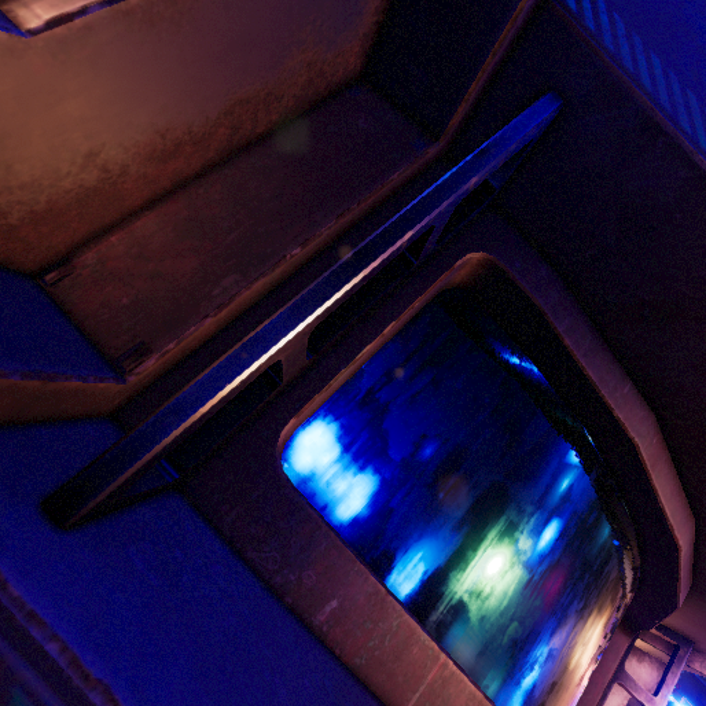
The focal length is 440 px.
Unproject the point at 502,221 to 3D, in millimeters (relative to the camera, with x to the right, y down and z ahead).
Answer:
(558, -492, 1580)

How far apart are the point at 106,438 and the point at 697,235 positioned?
1.71 meters

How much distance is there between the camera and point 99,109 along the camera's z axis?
90 cm

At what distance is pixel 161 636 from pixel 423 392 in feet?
3.65

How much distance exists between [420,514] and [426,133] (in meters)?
1.33

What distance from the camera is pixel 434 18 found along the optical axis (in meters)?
1.23

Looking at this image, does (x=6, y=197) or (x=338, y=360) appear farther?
(x=338, y=360)

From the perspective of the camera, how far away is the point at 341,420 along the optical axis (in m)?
1.58

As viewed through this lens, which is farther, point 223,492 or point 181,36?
point 223,492

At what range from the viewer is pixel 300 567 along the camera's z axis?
3.97 ft

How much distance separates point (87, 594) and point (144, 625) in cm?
11

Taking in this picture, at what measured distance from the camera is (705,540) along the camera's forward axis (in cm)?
209

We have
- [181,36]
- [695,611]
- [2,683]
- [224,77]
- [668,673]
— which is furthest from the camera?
[668,673]

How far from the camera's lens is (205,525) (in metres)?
1.16

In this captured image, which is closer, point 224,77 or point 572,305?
point 224,77

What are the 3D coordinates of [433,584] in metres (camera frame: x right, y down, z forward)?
(0.29, 0.80, 1.59)

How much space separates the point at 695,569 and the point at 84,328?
3002 millimetres

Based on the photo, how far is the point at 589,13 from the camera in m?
1.15

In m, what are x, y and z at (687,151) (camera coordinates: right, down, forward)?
(0.93, -0.56, 1.13)

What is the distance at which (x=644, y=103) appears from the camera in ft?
3.70

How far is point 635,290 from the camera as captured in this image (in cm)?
146

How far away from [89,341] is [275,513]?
2.10 feet

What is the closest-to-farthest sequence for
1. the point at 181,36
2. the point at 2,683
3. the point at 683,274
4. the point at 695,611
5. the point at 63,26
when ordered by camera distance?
the point at 2,683
the point at 63,26
the point at 181,36
the point at 683,274
the point at 695,611
